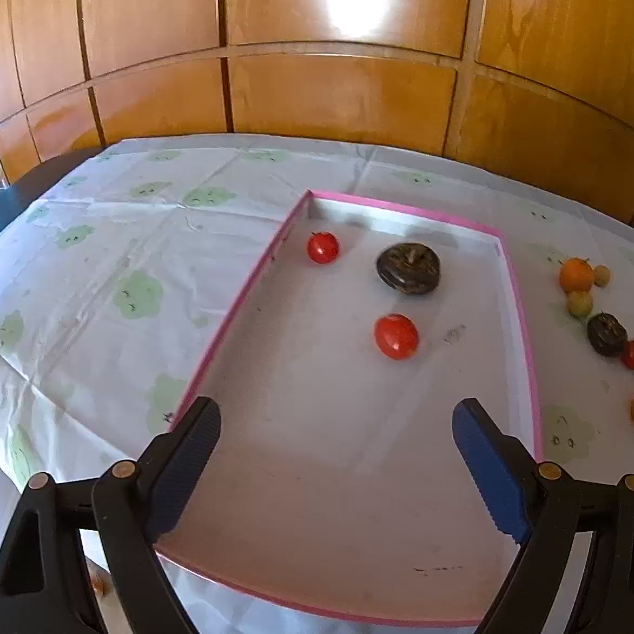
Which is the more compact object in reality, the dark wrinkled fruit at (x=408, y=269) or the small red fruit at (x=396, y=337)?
the small red fruit

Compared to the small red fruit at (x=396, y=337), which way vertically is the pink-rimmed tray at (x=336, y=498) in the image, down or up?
down

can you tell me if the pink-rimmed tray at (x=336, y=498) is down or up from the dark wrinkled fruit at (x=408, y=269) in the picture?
down

